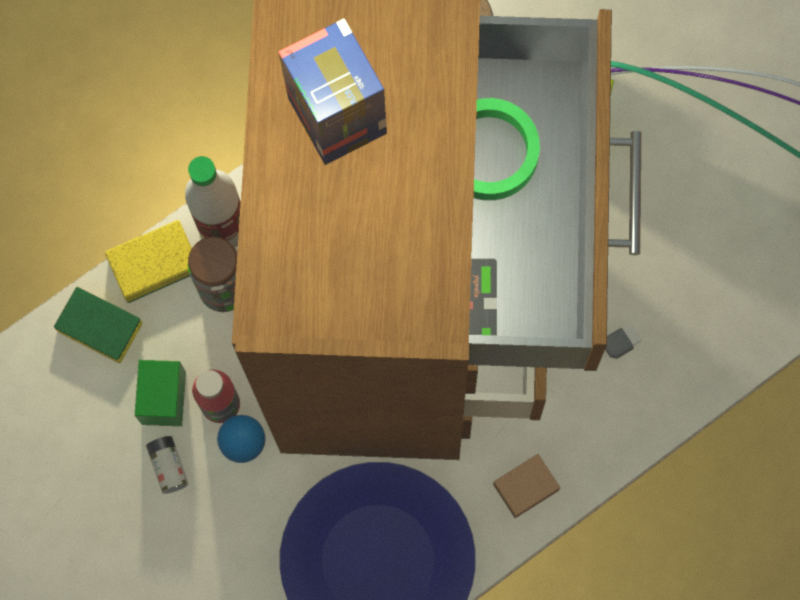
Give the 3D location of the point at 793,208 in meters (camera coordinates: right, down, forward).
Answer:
(0.480, -0.112, 2.361)

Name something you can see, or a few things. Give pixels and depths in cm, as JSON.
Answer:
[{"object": "sponge", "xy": [151, 261], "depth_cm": 232.6}, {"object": "block", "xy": [160, 393], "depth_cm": 225.3}]

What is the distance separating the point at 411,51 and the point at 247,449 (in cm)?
61.6

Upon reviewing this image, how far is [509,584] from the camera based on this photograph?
2.977 metres

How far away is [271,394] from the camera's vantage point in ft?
6.388

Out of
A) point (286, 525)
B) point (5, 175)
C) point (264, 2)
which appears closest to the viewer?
point (264, 2)

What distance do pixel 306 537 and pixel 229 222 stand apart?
14.92 inches

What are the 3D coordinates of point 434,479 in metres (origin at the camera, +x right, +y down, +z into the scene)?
(0.040, 0.210, 2.265)

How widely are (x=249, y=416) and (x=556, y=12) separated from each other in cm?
64.2

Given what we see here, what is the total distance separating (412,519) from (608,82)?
663 mm

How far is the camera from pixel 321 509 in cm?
226.7

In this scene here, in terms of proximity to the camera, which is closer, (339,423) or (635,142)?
(635,142)

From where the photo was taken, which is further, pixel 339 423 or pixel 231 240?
pixel 231 240

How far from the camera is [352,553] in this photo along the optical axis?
2.262m

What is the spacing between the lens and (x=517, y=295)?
1.903 m

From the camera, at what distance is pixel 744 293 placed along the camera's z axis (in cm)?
233.5

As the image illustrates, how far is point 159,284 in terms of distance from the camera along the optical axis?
2326mm

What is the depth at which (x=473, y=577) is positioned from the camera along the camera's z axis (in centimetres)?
223.6
